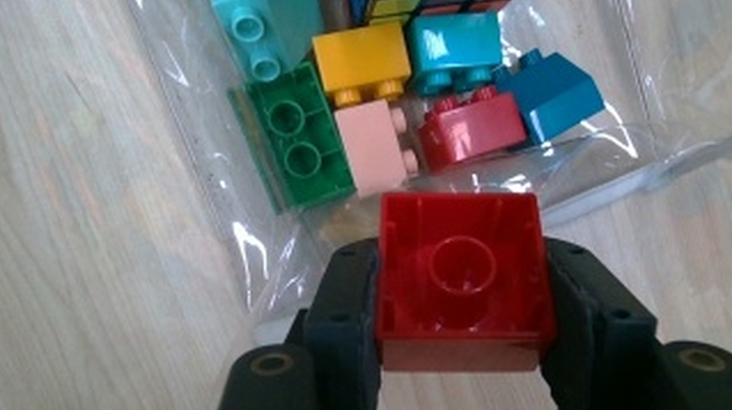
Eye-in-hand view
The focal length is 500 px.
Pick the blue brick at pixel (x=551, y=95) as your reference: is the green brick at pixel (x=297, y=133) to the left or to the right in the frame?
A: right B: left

B

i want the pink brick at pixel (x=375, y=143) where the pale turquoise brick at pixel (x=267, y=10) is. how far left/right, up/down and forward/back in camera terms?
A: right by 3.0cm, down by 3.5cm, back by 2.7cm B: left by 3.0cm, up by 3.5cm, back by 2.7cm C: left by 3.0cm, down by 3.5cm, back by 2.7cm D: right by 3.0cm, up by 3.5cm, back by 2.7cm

B

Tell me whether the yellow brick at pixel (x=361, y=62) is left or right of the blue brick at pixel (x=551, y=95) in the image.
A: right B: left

B

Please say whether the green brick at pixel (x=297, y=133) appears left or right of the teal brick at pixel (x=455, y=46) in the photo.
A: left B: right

A

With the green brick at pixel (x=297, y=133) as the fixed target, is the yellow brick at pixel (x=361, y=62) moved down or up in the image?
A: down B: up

A

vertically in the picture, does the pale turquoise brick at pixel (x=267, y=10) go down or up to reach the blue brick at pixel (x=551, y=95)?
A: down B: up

A

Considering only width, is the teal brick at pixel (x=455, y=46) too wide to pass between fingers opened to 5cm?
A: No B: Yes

A

